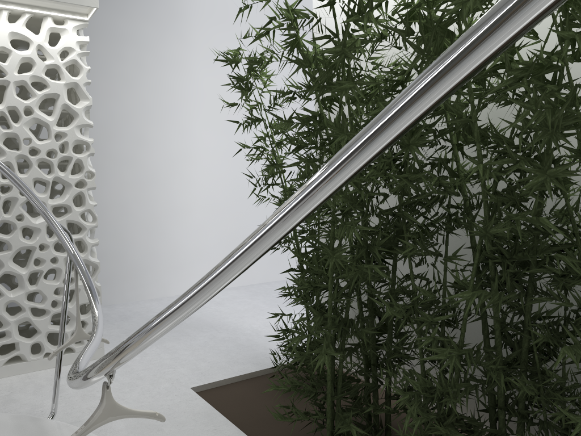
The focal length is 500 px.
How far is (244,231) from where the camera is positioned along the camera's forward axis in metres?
8.10

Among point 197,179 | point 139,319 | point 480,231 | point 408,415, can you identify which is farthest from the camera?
point 197,179

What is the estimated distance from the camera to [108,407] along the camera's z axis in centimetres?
162

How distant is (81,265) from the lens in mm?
3221

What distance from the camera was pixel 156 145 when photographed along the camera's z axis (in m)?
7.26

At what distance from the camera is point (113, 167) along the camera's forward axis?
6.94m

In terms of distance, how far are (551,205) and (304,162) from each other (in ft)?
4.74

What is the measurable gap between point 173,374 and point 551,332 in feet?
10.0

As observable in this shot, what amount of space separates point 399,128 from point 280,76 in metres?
7.82

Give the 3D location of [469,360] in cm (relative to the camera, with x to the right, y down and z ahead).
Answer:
(81, 65, 228)

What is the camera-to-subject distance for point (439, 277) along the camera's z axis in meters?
2.69

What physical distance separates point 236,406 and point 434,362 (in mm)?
1728

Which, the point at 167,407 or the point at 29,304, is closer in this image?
the point at 167,407

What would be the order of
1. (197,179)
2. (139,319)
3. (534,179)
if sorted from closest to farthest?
(534,179)
(139,319)
(197,179)

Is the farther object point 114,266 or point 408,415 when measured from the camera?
point 114,266

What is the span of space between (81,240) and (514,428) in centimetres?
381

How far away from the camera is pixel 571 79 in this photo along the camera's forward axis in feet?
6.11

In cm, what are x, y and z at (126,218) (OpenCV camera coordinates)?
(-230, 0, 707)

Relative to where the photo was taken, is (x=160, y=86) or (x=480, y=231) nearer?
(x=480, y=231)

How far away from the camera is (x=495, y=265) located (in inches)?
97.9

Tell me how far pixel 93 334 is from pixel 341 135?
1.69 m

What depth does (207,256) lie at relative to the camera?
7.76 meters

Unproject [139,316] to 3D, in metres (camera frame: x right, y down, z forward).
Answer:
(-1.89, 1.23, 6.30)
